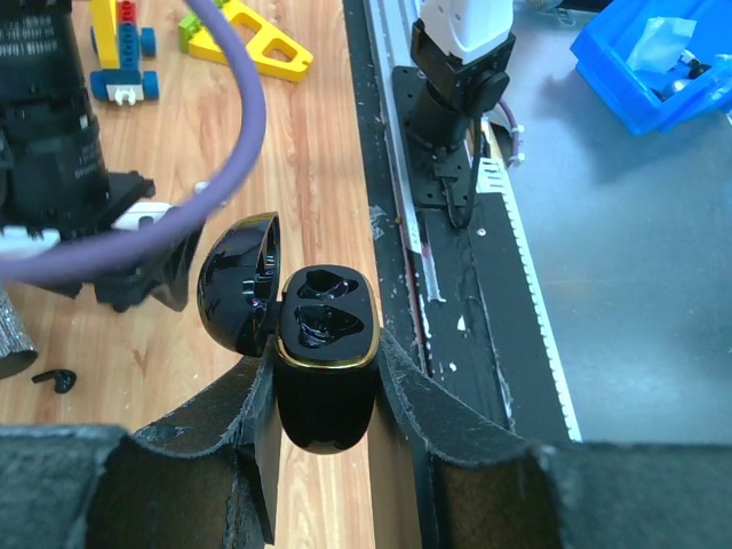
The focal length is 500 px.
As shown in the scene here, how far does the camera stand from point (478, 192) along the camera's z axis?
54.2cm

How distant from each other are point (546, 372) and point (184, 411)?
0.430 metres

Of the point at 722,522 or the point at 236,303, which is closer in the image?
the point at 722,522

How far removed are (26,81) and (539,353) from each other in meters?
0.435

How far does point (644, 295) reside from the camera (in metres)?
0.536

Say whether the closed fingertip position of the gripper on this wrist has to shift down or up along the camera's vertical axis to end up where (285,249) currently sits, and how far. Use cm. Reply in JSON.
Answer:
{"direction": "up", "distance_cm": 4.1}

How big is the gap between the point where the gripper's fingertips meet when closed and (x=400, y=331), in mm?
317

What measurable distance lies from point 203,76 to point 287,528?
0.452 m

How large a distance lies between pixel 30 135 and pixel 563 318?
18.00 inches

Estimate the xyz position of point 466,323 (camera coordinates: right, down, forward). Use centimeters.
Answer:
(9.2, 4.5, 46.7)

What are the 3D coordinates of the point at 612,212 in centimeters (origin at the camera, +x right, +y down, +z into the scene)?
(27.9, -7.1, 58.1)

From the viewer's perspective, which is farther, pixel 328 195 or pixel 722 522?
pixel 328 195

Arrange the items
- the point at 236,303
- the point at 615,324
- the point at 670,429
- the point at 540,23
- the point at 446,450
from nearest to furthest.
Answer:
the point at 446,450, the point at 236,303, the point at 670,429, the point at 615,324, the point at 540,23

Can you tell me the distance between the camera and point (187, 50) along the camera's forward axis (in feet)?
1.748

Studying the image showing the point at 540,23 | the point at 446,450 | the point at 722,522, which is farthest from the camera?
the point at 540,23

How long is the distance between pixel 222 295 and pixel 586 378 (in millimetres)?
449

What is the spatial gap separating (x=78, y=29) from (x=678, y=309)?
0.707 meters

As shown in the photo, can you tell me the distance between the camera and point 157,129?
0.479m

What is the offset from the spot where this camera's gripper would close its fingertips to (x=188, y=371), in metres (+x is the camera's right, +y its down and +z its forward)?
(-0.129, 0.058, 0.233)

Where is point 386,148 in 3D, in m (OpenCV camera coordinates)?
(0.022, -0.144, 0.568)

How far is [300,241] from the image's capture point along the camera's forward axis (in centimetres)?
46.1

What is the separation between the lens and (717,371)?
0.514 meters

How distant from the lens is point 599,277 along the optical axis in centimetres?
53.2

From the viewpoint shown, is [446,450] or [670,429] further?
[670,429]

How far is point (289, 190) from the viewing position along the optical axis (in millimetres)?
485

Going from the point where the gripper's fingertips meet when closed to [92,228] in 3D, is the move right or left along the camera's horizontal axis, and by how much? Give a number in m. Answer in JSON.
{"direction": "left", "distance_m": 0.128}

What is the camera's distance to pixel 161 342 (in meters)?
0.387
